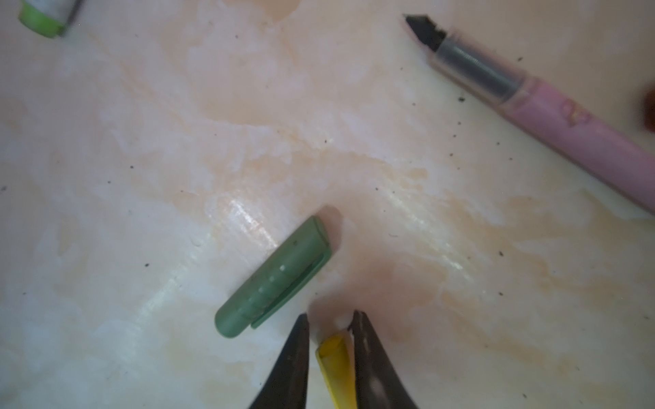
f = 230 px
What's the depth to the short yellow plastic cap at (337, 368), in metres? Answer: 0.090 metres
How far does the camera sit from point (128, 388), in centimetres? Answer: 11.5 centimetres
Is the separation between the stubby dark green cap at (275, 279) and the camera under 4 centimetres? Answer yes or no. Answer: no
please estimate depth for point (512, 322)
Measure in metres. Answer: 0.090 metres
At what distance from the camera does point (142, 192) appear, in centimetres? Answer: 9.7 centimetres
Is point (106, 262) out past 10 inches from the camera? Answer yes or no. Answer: no
